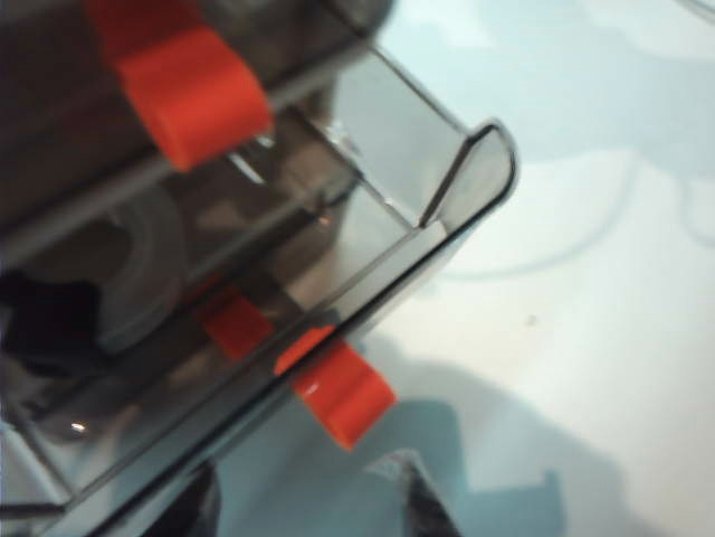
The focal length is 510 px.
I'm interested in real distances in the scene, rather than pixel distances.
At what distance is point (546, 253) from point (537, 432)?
0.240 ft

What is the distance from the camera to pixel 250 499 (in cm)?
16.0

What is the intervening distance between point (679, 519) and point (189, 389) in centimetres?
17.7

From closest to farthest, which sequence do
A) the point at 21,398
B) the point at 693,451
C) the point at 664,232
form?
the point at 21,398 < the point at 693,451 < the point at 664,232

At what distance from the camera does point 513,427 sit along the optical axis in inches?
7.20

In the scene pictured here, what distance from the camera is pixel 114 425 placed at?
0.159 meters

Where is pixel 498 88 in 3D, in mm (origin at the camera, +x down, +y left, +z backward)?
(-86, -63, -243)

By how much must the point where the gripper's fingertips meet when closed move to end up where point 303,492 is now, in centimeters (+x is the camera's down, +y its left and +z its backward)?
(3.3, 1.1, -6.8)

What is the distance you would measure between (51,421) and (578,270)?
0.199 m

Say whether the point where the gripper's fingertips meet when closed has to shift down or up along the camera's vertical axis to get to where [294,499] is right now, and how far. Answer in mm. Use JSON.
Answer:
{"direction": "down", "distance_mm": 35}

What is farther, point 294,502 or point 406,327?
point 406,327

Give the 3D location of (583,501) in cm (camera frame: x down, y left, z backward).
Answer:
(8.1, -7.5, -17.7)

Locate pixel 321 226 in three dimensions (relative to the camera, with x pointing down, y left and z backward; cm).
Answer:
(-1.7, 1.8, -19.8)

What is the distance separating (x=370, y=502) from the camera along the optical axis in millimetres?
165

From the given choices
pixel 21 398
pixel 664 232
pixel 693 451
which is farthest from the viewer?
pixel 664 232

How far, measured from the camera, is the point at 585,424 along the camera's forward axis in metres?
0.188

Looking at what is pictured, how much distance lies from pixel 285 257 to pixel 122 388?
0.069 meters

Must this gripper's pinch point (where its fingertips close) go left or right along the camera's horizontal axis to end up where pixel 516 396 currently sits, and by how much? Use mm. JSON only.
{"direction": "right", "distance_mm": 64}

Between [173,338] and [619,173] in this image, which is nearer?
[173,338]

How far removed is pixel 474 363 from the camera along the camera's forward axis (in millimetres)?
189

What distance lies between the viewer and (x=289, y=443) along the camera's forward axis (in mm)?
168

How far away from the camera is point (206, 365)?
0.561 ft

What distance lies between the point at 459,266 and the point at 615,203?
84 mm

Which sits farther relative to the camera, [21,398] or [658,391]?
[658,391]

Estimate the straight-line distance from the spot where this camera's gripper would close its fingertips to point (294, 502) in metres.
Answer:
0.077

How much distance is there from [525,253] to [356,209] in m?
0.073

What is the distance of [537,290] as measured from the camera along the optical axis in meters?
0.206
